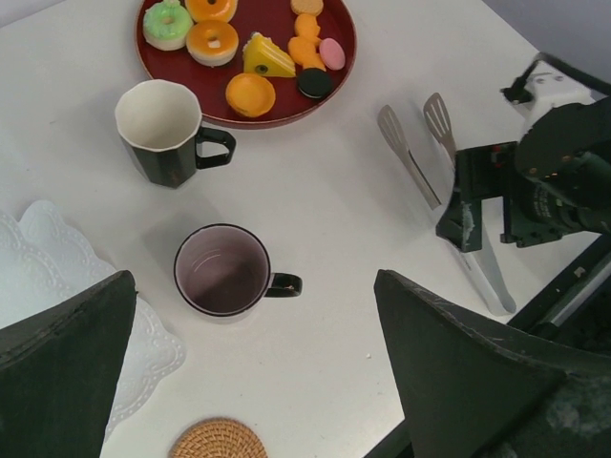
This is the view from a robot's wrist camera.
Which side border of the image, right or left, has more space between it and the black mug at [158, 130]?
Right.
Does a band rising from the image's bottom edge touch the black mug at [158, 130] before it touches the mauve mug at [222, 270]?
No.
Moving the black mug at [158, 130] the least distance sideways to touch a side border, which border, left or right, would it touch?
Left.
